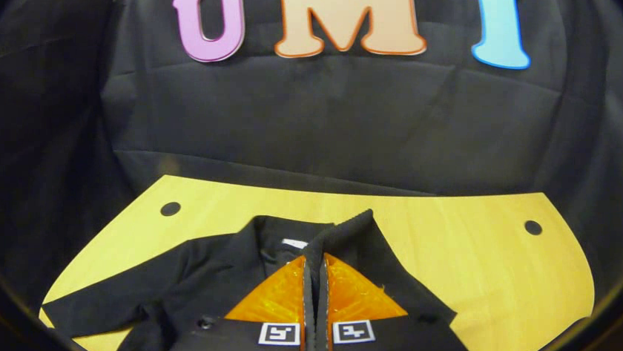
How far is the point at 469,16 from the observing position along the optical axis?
14.16 inches

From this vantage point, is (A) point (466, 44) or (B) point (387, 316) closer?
(B) point (387, 316)

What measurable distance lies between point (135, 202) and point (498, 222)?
898mm

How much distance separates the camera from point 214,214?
0.499 metres

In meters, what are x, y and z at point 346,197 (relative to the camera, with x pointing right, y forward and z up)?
(0.080, 0.547, -0.054)

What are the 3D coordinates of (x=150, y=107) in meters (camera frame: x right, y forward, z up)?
(-0.586, 0.719, 0.280)

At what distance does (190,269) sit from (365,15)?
0.686m

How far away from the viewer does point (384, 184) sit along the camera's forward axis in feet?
2.165

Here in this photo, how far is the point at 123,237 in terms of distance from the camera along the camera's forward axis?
402 millimetres

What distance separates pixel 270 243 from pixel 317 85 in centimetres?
42.9

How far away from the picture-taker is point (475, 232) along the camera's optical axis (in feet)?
1.318

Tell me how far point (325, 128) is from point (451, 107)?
0.328 meters

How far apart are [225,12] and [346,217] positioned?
0.677 meters

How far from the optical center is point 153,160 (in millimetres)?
847

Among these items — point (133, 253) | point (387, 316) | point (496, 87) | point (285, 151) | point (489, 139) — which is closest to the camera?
point (387, 316)

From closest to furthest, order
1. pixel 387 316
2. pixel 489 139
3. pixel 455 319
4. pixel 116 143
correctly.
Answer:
pixel 387 316
pixel 455 319
pixel 489 139
pixel 116 143

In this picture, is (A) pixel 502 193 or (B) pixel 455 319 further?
(A) pixel 502 193

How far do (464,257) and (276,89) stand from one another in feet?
2.008

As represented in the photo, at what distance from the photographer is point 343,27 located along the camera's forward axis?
471 mm

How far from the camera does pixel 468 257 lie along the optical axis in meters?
0.351

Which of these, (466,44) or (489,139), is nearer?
(466,44)

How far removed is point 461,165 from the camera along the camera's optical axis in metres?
0.566

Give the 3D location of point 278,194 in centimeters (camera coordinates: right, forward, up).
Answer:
(-7.6, 56.3, -5.0)
